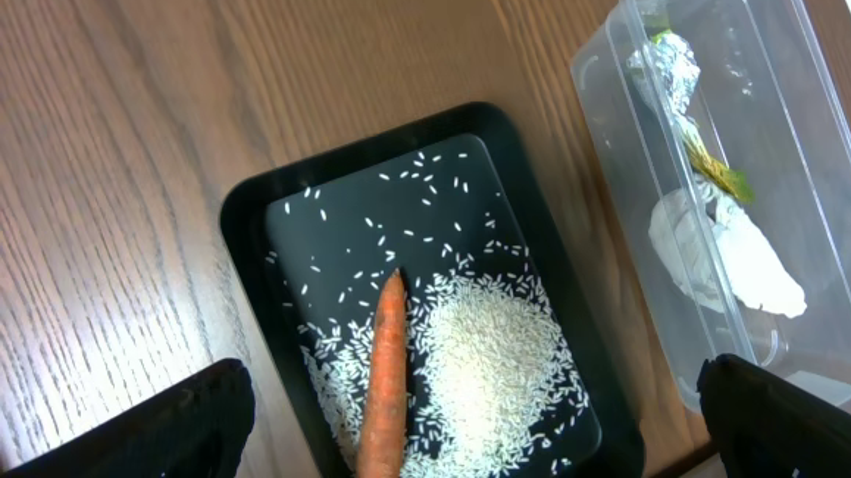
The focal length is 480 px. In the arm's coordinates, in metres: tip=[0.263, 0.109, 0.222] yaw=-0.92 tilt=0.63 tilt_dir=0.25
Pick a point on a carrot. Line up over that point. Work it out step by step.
Carrot: pixel (379, 456)
Spot straight below the gripper: (376, 305)
Offset right in the picture ≈ 0.004 m
Offset up in the picture ≈ -0.087 m
Picture right, in the arm's axes = (cos(yaw), sin(yaw)) = (cos(-0.92), sin(-0.92)) = (0.606, -0.796)
Picture up, in the arm's axes = (-sin(yaw), cos(yaw)) = (0.796, 0.606)
Move = offset right · picture right + offset up · picture up = 0.004 · (0.606, -0.796) + (-0.087) · (0.796, 0.606) = (-0.067, -0.056) m
New position = tip + move = (0.263, 0.109) + (-0.067, -0.056) = (0.196, 0.053) m
Length of the move = √((-0.067)² + (-0.056)²) = 0.087 m
Lined up before moving (within 0.02 m)? 0.087 ≥ 0.02, so no
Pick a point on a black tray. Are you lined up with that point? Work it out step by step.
Black tray: pixel (468, 134)
Spot straight below the gripper: (376, 305)
Offset right in the picture ≈ 0.060 m
Offset up in the picture ≈ 0.117 m
Picture right, in the arm's axes = (cos(yaw), sin(yaw)) = (cos(-0.92), sin(-0.92)) = (0.606, -0.796)
Picture up, in the arm's axes = (-sin(yaw), cos(yaw)) = (0.796, 0.606)
Move = offset right · picture right + offset up · picture up = 0.060 · (0.606, -0.796) + 0.117 · (0.796, 0.606) = (0.129, 0.023) m
New position = tip + move = (0.263, 0.109) + (0.129, 0.023) = (0.392, 0.132) m
Length of the move = √(0.129² + 0.023²) = 0.131 m
Lined up (within 0.02 m)? 0.131 ≥ 0.02, so no
